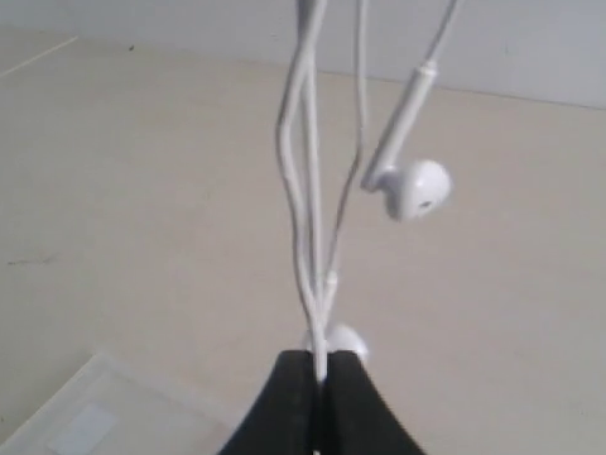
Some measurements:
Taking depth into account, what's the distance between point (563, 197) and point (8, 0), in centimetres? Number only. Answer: 84.5
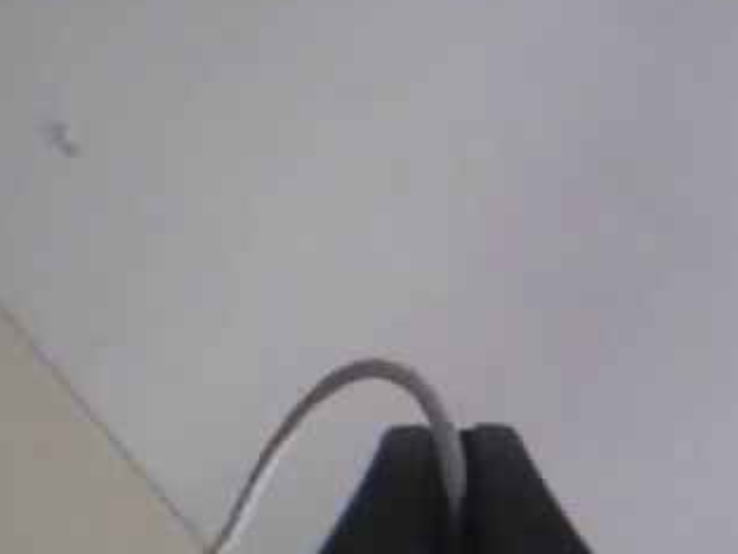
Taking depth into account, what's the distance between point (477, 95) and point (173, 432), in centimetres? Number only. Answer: 28.5
